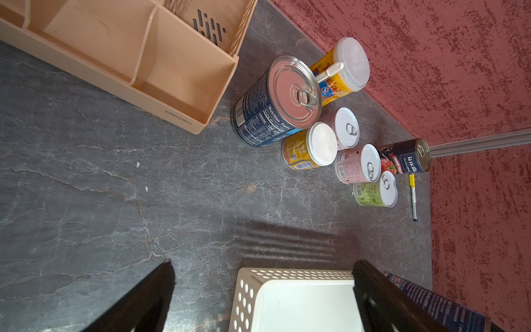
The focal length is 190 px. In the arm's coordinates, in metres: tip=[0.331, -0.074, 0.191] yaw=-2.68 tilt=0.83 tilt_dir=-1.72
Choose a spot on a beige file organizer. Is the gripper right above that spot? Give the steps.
Beige file organizer: pixel (124, 44)
Where the gripper would land: (190, 228)
Gap right in the image ~ -0.088 m
Gap up in the image ~ 0.190 m
Image right, in the arm's axes = (cos(yaw), sin(yaw)) = (cos(-2.68), sin(-2.68)) = (-0.895, -0.445)
Image up, in the arm's axes = (-sin(yaw), cos(yaw)) = (0.445, -0.895)
Move = gap right * image right + gap up * image up = -0.088 * (-0.895, -0.445) + 0.190 * (0.445, -0.895) = (0.163, -0.131) m
Target = tip + move = (0.331, -0.074) + (0.163, -0.131) = (0.494, -0.205) m
Length of the move = sqrt(0.163**2 + (-0.131)**2) = 0.209 m
Lined up (within 0.02 m)? 0.209 >= 0.02, so no
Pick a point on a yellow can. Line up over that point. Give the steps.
Yellow can: pixel (310, 147)
Where the gripper would land: (190, 228)
Gap right in the image ~ 0.154 m
Gap up in the image ~ 0.109 m
Image right, in the arm's axes = (cos(yaw), sin(yaw)) = (cos(-2.68), sin(-2.68)) = (-0.895, -0.445)
Image up, in the arm's axes = (-sin(yaw), cos(yaw)) = (0.445, -0.895)
Move = gap right * image right + gap up * image up = 0.154 * (-0.895, -0.445) + 0.109 * (0.445, -0.895) = (-0.089, -0.166) m
Target = tip + move = (0.331, -0.074) + (-0.089, -0.166) = (0.242, -0.240) m
Length of the move = sqrt((-0.089)**2 + (-0.166)**2) = 0.188 m
Already lined up (within 0.02 m)? 0.188 >= 0.02, so no
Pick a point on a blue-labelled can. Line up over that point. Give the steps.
Blue-labelled can: pixel (279, 107)
Where the gripper would land: (190, 228)
Gap right in the image ~ 0.065 m
Gap up in the image ~ 0.130 m
Image right, in the arm's axes = (cos(yaw), sin(yaw)) = (cos(-2.68), sin(-2.68)) = (-0.895, -0.445)
Image up, in the arm's axes = (-sin(yaw), cos(yaw)) = (0.445, -0.895)
Move = gap right * image right + gap up * image up = 0.065 * (-0.895, -0.445) + 0.130 * (0.445, -0.895) = (0.000, -0.145) m
Target = tip + move = (0.331, -0.074) + (0.000, -0.145) = (0.331, -0.219) m
Length of the move = sqrt(0.000**2 + (-0.145)**2) = 0.145 m
Already lined up (within 0.02 m)? 0.145 >= 0.02, so no
